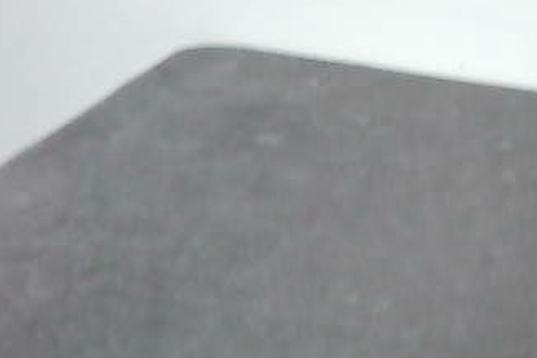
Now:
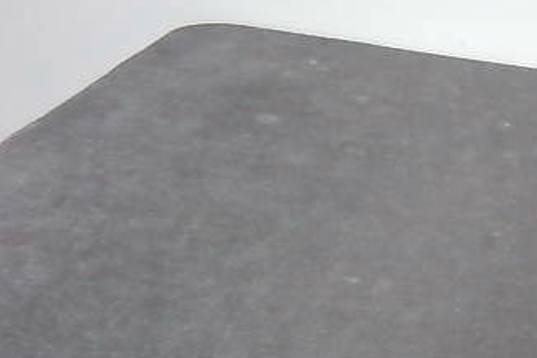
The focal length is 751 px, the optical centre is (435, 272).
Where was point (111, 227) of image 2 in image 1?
[113, 247]
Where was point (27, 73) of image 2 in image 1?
[30, 95]
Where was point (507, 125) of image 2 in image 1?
[506, 145]
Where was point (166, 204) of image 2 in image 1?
[168, 224]
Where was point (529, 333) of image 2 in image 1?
[528, 352]
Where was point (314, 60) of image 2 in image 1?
[314, 82]
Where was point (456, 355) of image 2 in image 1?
out of view
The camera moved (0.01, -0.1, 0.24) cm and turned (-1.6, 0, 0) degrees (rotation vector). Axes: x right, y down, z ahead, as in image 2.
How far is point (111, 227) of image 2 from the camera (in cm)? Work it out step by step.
Match in image 1: (113, 247)
Lens distortion: small
With the camera's turn undone = (113, 247) rotated by (1.6, 0, 0) degrees = (113, 226)
Parallax in x = 113 - 111 = 2 px, too small to triangulate
Depth ≈ 39.5 cm
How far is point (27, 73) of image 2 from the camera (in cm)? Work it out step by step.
Match in image 1: (30, 95)
Lens distortion: small
With the camera's turn undone = (30, 95) rotated by (1.6, 0, 0) degrees = (27, 73)
Parallax in x = 27 - 27 = 0 px, too small to triangulate
Depth ≈ 73.5 cm
